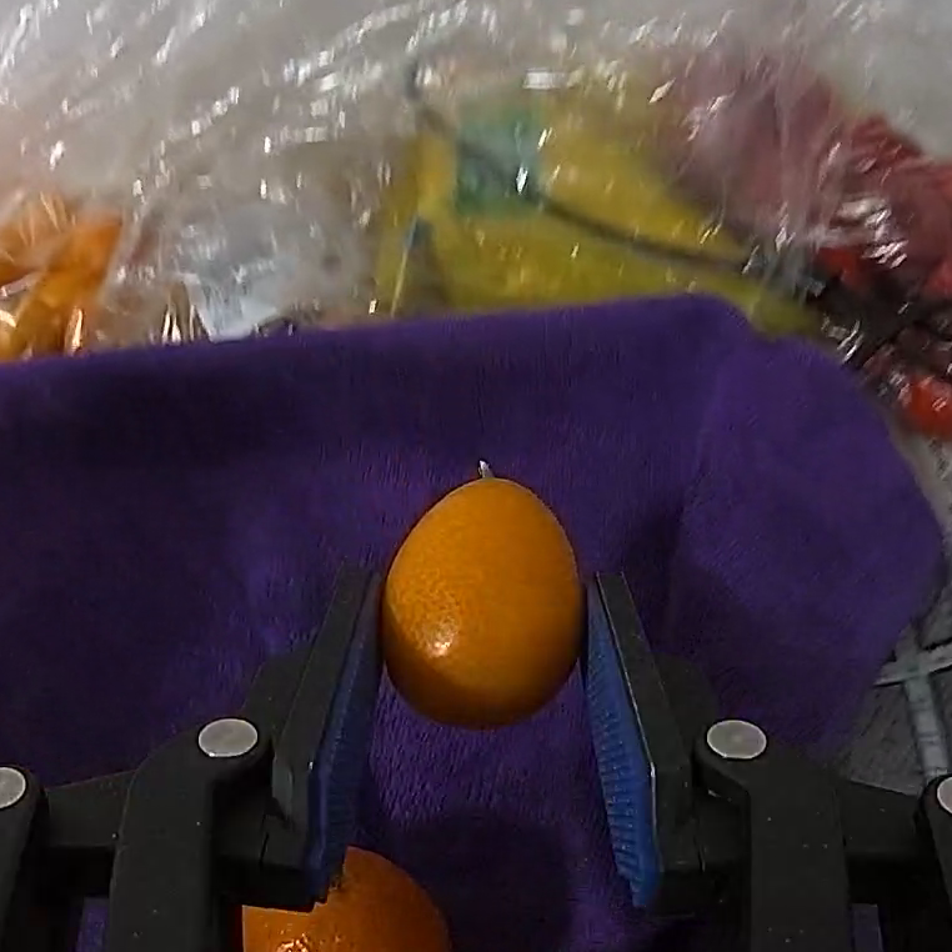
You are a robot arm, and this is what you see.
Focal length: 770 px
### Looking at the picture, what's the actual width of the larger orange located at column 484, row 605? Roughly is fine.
Approx. 3 cm.

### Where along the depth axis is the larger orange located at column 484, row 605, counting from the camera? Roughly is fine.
Approx. 10 cm.

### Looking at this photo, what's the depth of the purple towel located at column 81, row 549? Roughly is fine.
Approx. 20 cm.

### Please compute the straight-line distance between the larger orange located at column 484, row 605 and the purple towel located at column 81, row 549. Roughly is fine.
Approx. 15 cm.

